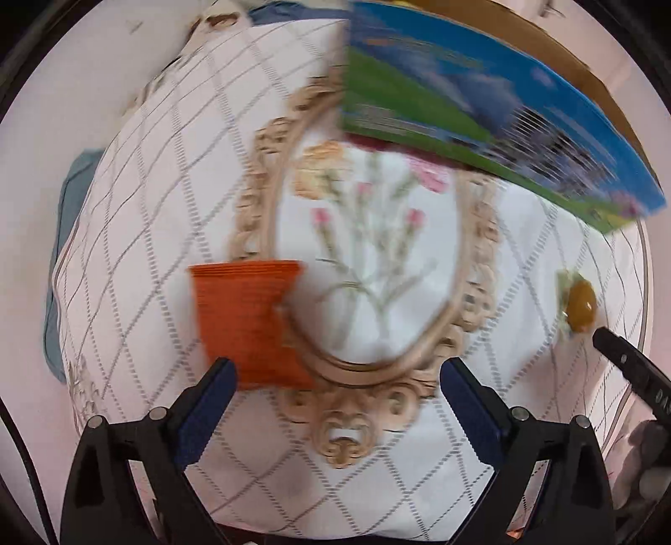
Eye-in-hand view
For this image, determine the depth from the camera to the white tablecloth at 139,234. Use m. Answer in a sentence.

Seen from the camera, the white tablecloth at 139,234 lies at a depth of 0.172 meters.

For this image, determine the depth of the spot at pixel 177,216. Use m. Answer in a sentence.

Seen from the camera, the spot at pixel 177,216 lies at a depth of 0.169 meters.

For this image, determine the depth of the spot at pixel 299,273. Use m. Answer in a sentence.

Seen from the camera, the spot at pixel 299,273 lies at a depth of 0.161 meters.

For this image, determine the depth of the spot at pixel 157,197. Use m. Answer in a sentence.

Seen from the camera, the spot at pixel 157,197 lies at a depth of 0.173 meters.

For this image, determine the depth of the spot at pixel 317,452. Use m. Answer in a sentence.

Seen from the camera, the spot at pixel 317,452 lies at a depth of 0.153 meters.

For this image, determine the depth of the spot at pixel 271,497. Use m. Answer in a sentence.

Seen from the camera, the spot at pixel 271,497 lies at a depth of 0.155 meters.

